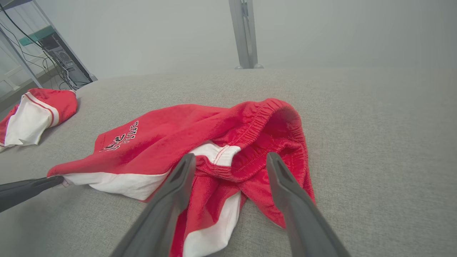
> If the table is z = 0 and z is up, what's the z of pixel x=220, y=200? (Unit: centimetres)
2.1
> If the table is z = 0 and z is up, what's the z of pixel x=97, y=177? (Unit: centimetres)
2.5
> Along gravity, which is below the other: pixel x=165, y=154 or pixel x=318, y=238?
pixel x=165, y=154
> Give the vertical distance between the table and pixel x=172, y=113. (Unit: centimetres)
6.1
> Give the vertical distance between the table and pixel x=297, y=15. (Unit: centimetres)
1.7
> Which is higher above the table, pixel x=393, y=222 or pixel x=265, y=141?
pixel x=265, y=141
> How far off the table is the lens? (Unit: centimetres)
17.9
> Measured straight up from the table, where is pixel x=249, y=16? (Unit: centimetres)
2.7
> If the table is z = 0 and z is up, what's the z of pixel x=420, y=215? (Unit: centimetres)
0.0
